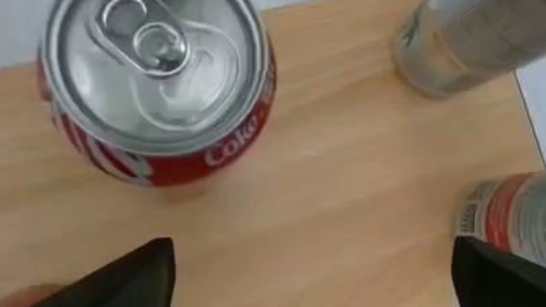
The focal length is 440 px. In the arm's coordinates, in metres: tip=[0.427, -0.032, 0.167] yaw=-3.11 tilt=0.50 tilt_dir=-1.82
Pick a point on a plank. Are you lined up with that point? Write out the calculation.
Plank: at (292, 250)
Spot straight below the gripper: (260, 245)
Error right in the picture: about 0.018 m
Error up in the picture: about -0.003 m
Picture right, in the arm's axes = (cos(yaw), sin(yaw)) = (cos(-3.11), sin(-3.11)) = (-1.000, -0.032)
Picture up, in the arm's axes = (-sin(yaw), cos(yaw)) = (0.032, -1.000)
Move = error right * picture right + error up * picture up = 0.018 * (-1.000, -0.032) + (-0.003) * (0.032, -1.000) = (-0.018, 0.002) m
Target = tip + move = (0.427, -0.032) + (-0.018, 0.002) = (0.409, -0.030) m
Length of the move = sqrt((-0.018)^2 + 0.002^2) = 0.018 m
Lined up (within 0.02 m)? 0.018 < 0.02, so yes
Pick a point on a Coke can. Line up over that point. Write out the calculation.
Coke can: at (157, 68)
Spot straight below the gripper: (260, 245)
Error right in the picture: about -0.041 m
Error up in the picture: about 0.046 m
Picture right, in the arm's axes = (cos(yaw), sin(yaw)) = (cos(-3.11), sin(-3.11)) = (-1.000, -0.032)
Picture up, in the arm's axes = (-sin(yaw), cos(yaw)) = (0.032, -1.000)
Move = error right * picture right + error up * picture up = -0.041 * (-1.000, -0.032) + 0.046 * (0.032, -1.000) = (0.042, -0.045) m
Target = tip + move = (0.427, -0.032) + (0.042, -0.045) = (0.469, -0.077) m
Length of the move = sqrt(0.042^2 + (-0.045)^2) = 0.062 m
Lined up to begin with (within 0.02 m)? 0.062 >= 0.02, so no
